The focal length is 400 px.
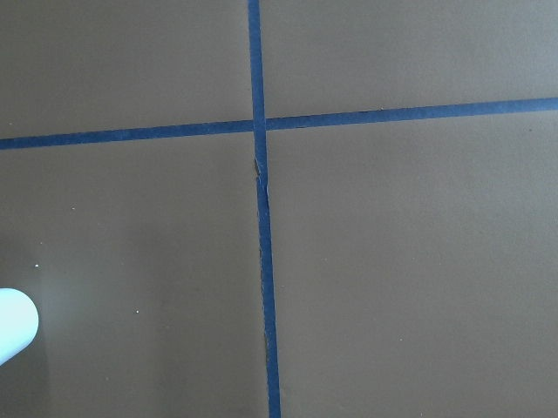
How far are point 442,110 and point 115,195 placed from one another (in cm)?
29.0

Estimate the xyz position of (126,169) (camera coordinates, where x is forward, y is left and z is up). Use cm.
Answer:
(35.4, 13.5, 3.4)

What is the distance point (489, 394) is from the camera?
13.22 inches

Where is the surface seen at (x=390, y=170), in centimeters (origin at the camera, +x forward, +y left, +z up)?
(34.1, -9.3, 3.2)

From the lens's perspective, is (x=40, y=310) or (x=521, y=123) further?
(x=40, y=310)

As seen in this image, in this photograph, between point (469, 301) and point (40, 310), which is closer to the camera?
point (469, 301)

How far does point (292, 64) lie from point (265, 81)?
0.089ft

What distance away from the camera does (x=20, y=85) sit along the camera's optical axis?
360mm

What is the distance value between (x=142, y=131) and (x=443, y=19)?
0.898ft

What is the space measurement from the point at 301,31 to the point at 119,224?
0.753 ft

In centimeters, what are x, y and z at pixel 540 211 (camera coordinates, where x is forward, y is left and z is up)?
(33.3, -21.6, -0.3)

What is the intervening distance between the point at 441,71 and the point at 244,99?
168 millimetres

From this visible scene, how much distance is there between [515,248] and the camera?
1.098 feet

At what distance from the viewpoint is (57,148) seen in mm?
358

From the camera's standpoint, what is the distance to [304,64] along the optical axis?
34.5cm

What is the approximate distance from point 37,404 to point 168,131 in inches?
10.68

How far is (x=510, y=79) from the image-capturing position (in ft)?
1.098

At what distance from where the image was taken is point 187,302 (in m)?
0.351

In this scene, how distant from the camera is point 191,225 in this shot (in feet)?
1.151

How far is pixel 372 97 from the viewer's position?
1.120ft
